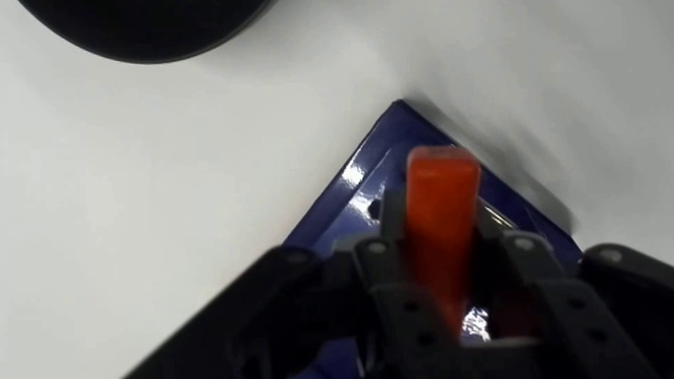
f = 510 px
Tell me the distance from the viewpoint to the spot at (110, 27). ~10.3 inches
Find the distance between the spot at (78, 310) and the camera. ~13.7 inches
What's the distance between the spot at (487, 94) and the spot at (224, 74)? ~5.9 inches
